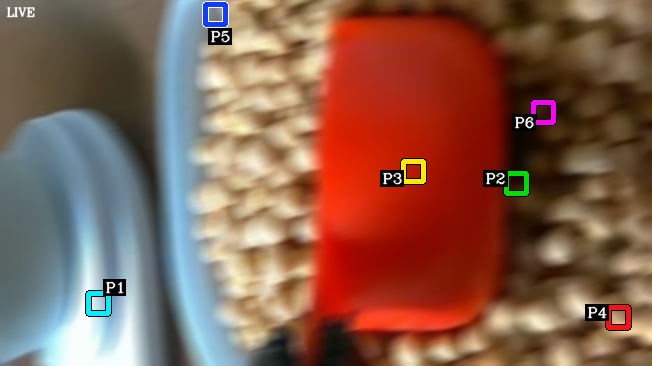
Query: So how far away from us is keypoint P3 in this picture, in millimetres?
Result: approx. 106 mm
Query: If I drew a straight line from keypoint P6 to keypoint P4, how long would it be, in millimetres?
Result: approx. 36 mm
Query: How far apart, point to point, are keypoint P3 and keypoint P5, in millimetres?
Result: approx. 67 mm
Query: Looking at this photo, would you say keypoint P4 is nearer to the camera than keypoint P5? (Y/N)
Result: Y
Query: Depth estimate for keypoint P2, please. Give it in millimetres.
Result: approx. 115 mm
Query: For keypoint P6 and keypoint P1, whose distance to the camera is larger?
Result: keypoint P1
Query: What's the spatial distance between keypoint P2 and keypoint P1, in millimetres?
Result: approx. 232 mm
